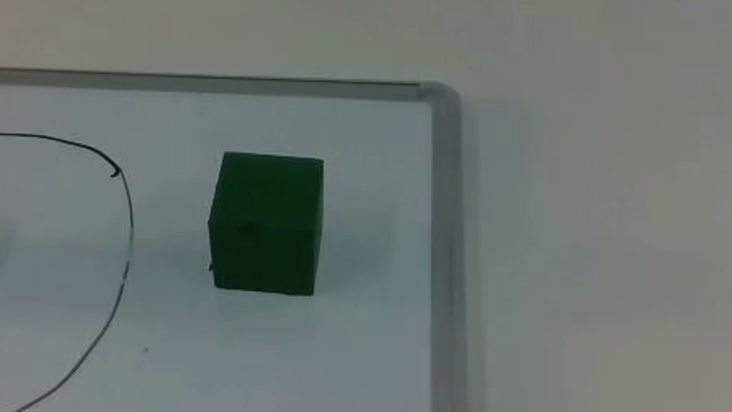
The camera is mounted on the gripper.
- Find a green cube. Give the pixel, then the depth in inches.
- <266, 219>, 17.7 inches
